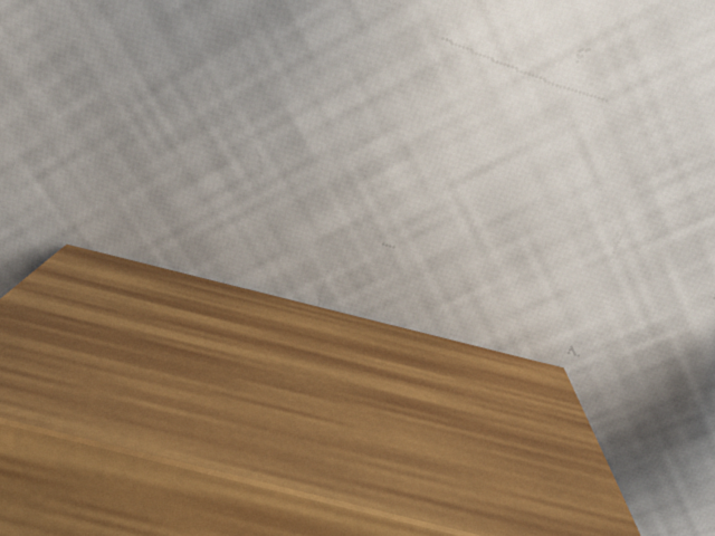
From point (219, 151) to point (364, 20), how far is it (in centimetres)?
2.3

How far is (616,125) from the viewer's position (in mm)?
83

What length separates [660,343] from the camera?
0.094m

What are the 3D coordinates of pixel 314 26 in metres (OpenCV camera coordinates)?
(-0.005, -0.028, 0.080)

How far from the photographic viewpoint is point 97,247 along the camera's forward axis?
91 millimetres

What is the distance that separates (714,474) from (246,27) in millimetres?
87

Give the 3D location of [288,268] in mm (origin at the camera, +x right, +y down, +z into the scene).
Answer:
(-9, 0, 92)

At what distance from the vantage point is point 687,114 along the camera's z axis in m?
0.082

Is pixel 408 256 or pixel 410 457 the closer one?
pixel 410 457

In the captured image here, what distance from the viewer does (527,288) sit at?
0.300 ft

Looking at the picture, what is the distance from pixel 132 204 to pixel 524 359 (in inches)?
2.18

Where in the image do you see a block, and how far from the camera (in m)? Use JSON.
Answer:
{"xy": [230, 421], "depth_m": 0.066}

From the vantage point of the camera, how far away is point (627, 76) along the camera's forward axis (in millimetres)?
81

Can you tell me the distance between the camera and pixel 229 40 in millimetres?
81

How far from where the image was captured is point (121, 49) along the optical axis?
0.082 metres
